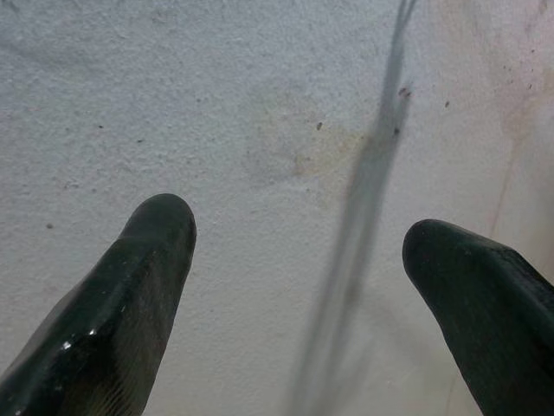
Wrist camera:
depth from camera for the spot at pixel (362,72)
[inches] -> 7.2 in
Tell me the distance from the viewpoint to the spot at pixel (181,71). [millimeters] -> 138 mm
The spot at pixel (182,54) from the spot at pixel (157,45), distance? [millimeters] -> 9 mm
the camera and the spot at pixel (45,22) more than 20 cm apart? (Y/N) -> N
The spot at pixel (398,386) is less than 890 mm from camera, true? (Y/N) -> Y
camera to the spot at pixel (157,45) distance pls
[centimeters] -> 13.0 cm
